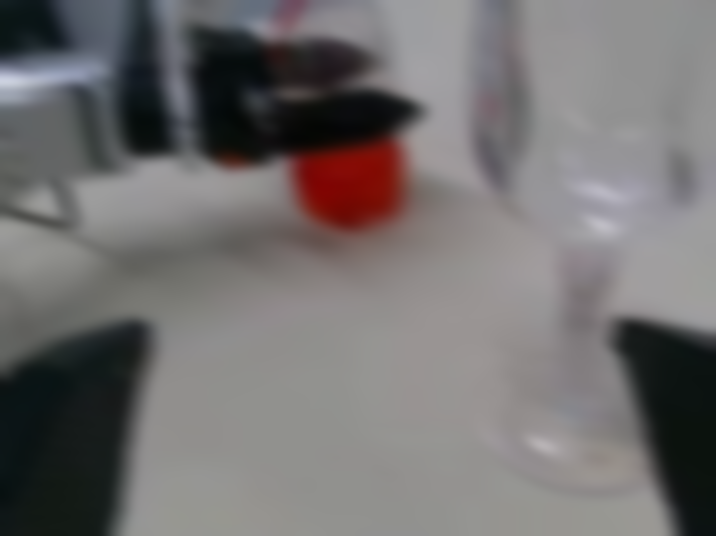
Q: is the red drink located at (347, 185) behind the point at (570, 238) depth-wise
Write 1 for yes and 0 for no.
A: 1
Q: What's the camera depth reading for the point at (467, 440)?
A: 10.0 in.
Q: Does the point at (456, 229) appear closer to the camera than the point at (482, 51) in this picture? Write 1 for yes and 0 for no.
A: 0
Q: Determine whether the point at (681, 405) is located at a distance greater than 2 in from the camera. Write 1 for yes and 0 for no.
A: 1
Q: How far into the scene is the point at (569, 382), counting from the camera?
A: 9.1 in.
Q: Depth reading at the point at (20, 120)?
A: 11.6 in.
